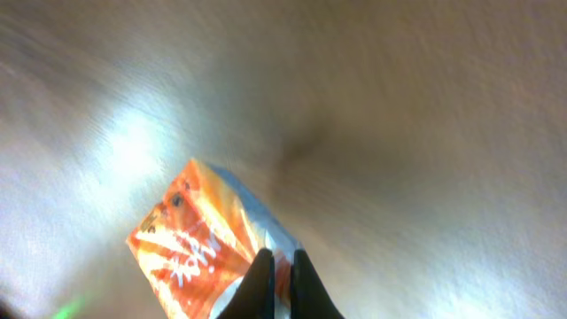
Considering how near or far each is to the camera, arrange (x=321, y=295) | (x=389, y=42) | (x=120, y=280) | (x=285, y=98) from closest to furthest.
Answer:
(x=321, y=295)
(x=389, y=42)
(x=285, y=98)
(x=120, y=280)

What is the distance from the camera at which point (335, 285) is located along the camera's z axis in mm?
161

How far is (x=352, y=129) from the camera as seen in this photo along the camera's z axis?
0.442 ft

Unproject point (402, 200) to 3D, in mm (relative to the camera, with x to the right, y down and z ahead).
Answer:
(58, 20, 136)

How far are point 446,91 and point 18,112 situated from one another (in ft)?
0.928

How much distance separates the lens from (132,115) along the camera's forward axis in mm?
177

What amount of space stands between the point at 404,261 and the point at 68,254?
0.265 meters

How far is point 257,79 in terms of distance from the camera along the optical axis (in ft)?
0.471

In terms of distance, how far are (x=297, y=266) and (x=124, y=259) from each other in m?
0.194

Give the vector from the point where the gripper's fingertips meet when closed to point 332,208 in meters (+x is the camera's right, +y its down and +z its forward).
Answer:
(0.027, -0.009, 0.054)

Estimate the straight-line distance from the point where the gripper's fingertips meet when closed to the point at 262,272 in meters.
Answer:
0.020

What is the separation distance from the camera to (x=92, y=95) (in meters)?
0.184

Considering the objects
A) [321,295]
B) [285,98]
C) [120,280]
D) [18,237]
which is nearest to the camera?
[321,295]

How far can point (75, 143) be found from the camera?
0.662 feet

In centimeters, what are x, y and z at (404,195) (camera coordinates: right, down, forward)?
(5.8, 1.7, 13.5)

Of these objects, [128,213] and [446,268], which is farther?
[128,213]

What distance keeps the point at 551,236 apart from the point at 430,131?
0.066 m

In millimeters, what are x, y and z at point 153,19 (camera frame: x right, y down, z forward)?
(-69, -75, 154)

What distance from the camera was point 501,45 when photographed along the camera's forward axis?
0.353 feet

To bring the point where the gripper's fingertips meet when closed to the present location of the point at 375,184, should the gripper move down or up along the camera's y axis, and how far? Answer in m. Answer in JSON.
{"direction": "up", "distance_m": 0.022}

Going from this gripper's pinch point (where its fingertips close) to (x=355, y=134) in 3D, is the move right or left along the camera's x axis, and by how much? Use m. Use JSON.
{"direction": "right", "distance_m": 0.035}

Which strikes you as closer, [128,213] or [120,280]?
[128,213]

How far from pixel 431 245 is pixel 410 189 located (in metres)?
0.030

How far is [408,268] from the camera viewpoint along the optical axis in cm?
14.4

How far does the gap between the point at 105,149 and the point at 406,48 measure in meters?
0.190

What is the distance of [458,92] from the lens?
4.58 inches
